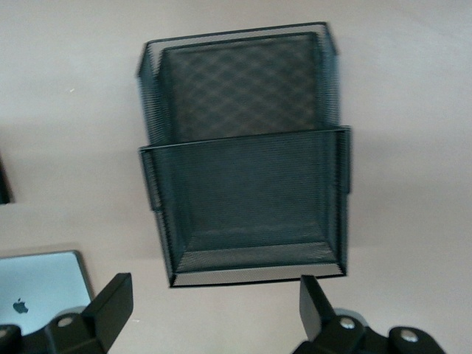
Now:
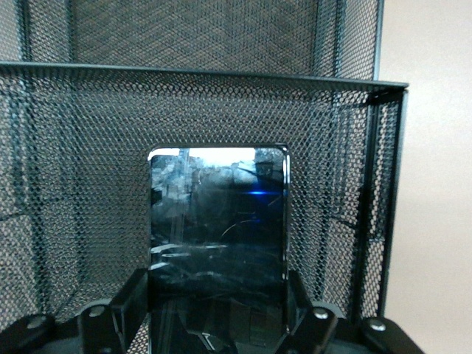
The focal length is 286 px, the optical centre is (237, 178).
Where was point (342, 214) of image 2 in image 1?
[332, 182]
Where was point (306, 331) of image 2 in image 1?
on the gripper
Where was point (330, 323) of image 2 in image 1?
on the gripper
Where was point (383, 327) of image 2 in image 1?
on the gripper
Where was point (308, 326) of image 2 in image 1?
on the gripper
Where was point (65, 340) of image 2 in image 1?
on the gripper
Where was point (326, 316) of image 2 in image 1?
on the gripper
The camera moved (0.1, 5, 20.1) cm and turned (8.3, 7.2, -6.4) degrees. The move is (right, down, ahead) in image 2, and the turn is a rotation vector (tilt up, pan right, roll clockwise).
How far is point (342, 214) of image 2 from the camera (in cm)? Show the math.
Match in image 1: (332, 182)
Lens distortion: small
Without the rotation = (332, 182) rotated by (-8.3, -7.2, 6.4) degrees = (291, 231)
Shift in x = 291 - 342 = -51 px
Pixels from centre = 291 - 237 = 54 px
Depth = (focal length · move right - pixels from centre · move ahead) / shift = (286 · 0.1 - 54 · 20.1) / (-51) = (28.6 - 1085.4) / (-51) = -1056.8 / (-51) = 20.7 cm
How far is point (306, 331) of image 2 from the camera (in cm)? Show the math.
Match in image 1: it moves with the camera, so can't triangulate
Depth by eye ≈ 9.9 cm
